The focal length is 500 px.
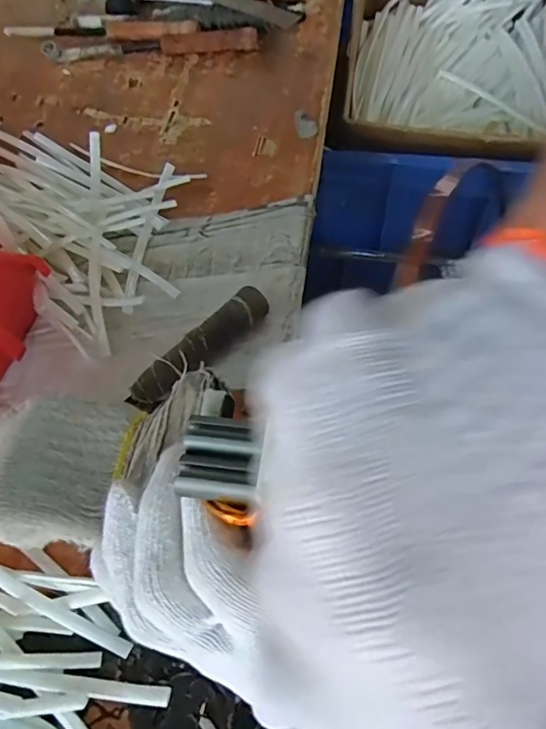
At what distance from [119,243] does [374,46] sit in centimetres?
61.8

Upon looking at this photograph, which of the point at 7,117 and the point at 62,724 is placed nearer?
the point at 62,724

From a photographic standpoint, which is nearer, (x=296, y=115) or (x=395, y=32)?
(x=296, y=115)

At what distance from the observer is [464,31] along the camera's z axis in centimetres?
83.3

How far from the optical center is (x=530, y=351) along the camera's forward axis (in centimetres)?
9.8

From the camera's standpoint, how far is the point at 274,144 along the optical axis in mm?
556

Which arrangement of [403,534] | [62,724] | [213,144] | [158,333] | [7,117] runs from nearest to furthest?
[403,534], [62,724], [158,333], [213,144], [7,117]

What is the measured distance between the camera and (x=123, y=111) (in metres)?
0.61

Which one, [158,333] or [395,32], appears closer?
[158,333]

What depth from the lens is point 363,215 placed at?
2.492 feet

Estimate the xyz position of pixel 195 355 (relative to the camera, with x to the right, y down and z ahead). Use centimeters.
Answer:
(-6.1, -0.7, 39.6)

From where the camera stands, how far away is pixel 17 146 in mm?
573

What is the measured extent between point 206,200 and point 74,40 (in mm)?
382

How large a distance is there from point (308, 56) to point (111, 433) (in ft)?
1.96

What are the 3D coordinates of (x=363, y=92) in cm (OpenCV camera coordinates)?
(14.5, -43.2, 79.3)

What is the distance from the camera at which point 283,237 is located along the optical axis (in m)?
0.48

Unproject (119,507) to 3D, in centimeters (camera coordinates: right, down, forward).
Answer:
(-6.4, 6.0, 20.9)

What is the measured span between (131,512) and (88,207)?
369 millimetres

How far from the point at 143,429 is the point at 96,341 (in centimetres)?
18.7

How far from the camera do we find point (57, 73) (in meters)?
0.66

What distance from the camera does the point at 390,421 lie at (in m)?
0.10

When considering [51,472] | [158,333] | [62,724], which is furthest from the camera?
[158,333]

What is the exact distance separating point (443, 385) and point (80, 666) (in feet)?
1.03
